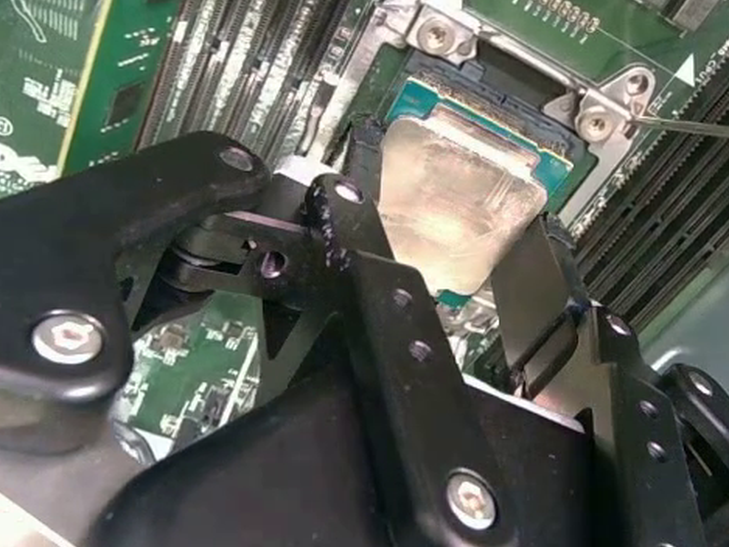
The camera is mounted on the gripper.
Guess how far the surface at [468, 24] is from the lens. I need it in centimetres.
Roughly 13.6 centimetres.
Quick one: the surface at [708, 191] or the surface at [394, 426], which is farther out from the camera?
The surface at [708, 191].
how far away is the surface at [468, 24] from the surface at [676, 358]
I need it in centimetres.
Roughly 12.4 centimetres.
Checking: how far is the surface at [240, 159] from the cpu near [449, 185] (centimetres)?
Roughly 5.4 centimetres.
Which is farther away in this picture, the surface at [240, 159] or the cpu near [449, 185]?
The cpu near [449, 185].
